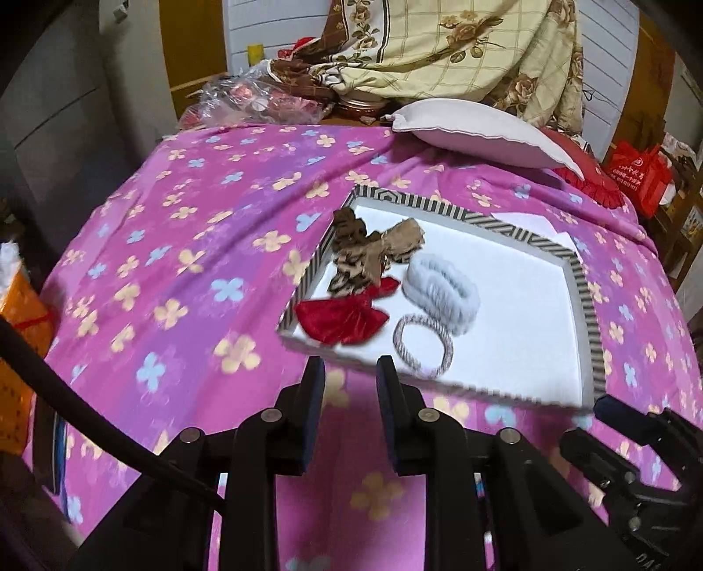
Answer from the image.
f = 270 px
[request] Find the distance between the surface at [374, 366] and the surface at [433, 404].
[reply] 0.067 m
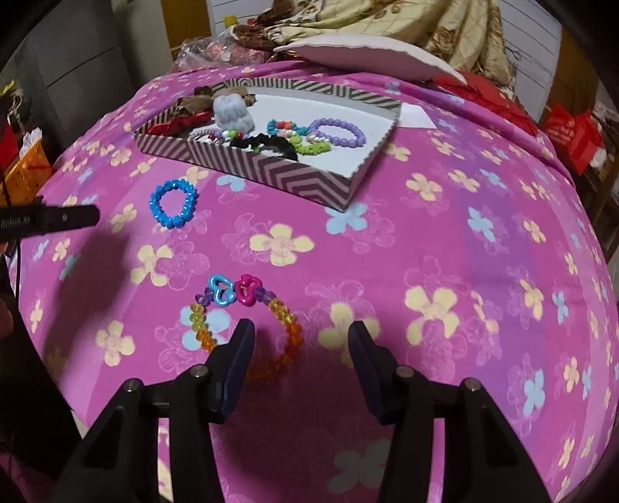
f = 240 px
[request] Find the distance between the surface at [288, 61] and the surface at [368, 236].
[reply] 0.649 m
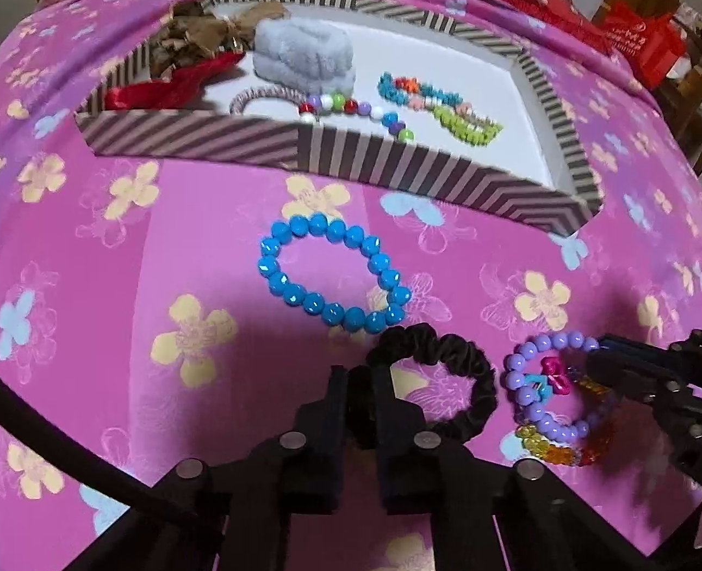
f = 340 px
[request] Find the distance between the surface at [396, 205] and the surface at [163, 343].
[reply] 0.136 m
